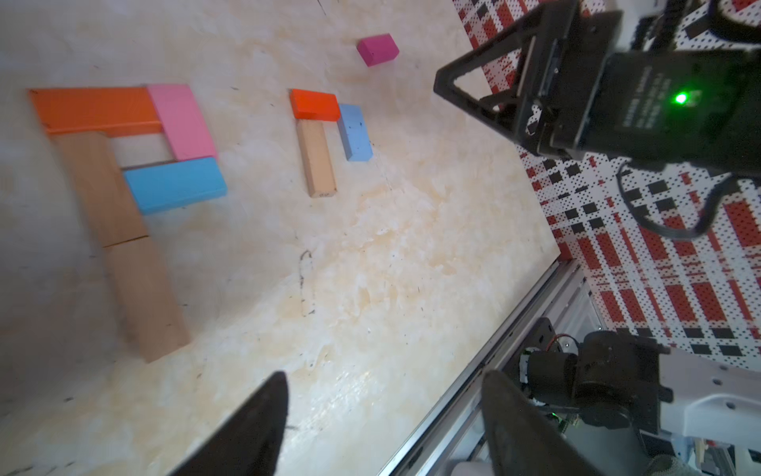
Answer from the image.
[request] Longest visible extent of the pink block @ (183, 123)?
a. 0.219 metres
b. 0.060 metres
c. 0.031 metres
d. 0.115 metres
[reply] b
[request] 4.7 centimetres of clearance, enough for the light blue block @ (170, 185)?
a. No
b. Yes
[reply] b
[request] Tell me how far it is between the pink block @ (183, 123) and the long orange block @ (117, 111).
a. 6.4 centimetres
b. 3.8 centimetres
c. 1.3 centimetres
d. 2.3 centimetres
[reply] b
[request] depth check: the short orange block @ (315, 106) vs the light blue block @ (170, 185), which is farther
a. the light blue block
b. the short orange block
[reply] b
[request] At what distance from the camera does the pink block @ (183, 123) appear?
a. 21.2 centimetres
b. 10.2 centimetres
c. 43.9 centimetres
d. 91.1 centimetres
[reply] a
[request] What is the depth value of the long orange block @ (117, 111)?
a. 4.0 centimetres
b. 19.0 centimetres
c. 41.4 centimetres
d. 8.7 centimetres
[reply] b
